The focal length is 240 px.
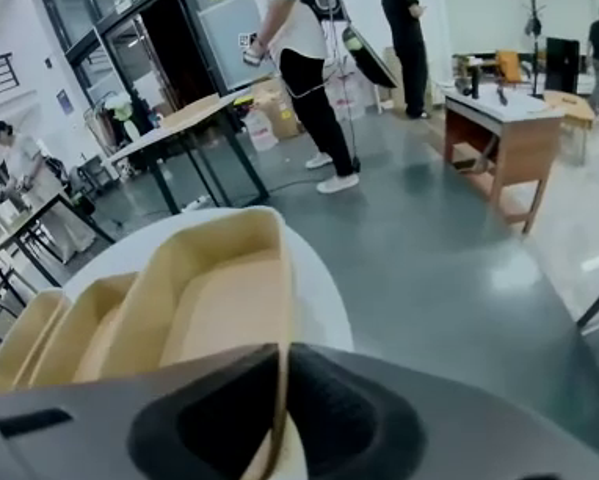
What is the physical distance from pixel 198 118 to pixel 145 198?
229.5 cm

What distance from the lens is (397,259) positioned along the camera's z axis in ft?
3.330

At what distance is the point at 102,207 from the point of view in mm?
2923

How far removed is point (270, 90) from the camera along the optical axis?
8.160 ft

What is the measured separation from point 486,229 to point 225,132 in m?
1.509

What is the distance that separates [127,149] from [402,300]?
1466mm

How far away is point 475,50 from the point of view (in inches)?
92.21

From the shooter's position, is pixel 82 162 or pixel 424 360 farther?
pixel 82 162

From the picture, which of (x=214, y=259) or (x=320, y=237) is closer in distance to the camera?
(x=214, y=259)

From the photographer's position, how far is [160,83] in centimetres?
297.8

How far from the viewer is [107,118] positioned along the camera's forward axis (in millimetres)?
2762

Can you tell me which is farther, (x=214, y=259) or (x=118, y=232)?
(x=118, y=232)

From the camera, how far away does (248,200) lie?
178.3 cm

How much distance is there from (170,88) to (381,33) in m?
3.229

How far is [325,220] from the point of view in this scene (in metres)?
1.347

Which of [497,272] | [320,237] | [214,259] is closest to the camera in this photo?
[214,259]

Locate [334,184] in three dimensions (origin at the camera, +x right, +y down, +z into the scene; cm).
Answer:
(23.4, -36.4, 152.1)

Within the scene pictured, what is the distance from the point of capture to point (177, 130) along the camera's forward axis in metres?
0.821

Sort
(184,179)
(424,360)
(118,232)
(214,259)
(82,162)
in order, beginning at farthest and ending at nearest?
1. (82,162)
2. (184,179)
3. (118,232)
4. (424,360)
5. (214,259)

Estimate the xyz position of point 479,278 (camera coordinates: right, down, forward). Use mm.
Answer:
(716, 160, 823)

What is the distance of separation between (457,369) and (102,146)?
521.9 cm

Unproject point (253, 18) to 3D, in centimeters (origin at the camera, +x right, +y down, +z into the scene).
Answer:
(-60.1, -300.8, 241.9)

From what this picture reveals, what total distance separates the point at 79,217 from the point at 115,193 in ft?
7.290
